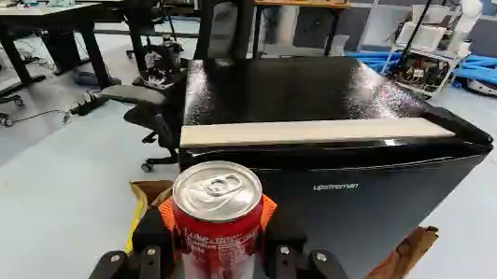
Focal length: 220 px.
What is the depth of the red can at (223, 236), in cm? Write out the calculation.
Actual size ≈ 4.6 cm
Opposite edges: (181, 236), (257, 236)
Apparent size = 257 − 181 = 76 px
Depth = focal length × actual size ÷ apparent size = 220 × 4.6 ÷ 76 = 13.3 cm
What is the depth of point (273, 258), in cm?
12.9
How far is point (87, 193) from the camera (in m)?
1.293
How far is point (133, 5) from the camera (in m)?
1.826
